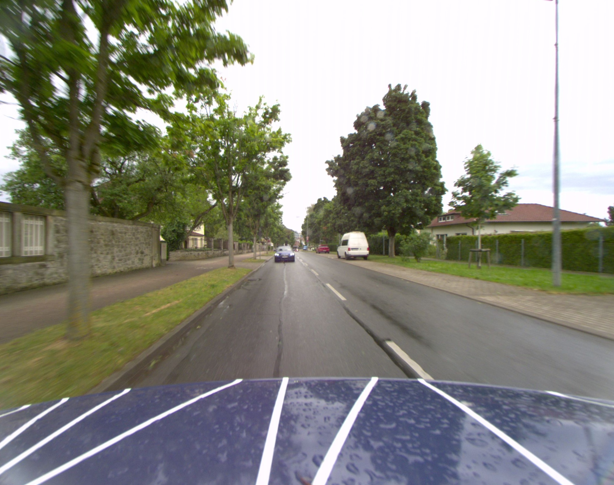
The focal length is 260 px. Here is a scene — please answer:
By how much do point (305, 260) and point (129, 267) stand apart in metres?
15.3

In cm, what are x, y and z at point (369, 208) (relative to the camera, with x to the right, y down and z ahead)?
(582, -323, 2581)

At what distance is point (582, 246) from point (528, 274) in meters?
3.81

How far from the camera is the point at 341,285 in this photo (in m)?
10.1

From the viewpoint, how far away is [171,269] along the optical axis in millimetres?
14185

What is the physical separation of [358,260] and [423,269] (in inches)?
309

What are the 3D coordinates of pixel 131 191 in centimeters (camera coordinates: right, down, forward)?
(-984, -284, 1392)

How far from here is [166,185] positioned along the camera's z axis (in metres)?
15.1

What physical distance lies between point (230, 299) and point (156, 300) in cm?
215

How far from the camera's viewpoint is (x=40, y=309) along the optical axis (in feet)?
18.0

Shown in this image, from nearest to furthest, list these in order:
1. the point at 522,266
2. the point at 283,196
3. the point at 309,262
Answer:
the point at 522,266 → the point at 309,262 → the point at 283,196

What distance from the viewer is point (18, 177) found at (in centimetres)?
1028

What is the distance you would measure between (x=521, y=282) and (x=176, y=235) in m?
21.5

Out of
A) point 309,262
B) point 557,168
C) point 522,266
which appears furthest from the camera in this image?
point 309,262

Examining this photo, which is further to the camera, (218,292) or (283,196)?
(283,196)

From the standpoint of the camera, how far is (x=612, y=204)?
4636cm

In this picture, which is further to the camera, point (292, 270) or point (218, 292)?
point (292, 270)

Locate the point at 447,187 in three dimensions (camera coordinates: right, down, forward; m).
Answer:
(11.36, -4.50, 22.80)

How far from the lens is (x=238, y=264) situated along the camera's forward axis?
1971 centimetres

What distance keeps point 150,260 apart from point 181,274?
2839mm

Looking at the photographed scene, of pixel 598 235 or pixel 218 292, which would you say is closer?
pixel 218 292

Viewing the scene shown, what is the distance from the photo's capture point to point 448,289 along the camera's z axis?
895 cm

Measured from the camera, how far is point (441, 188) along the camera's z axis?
21.9 metres
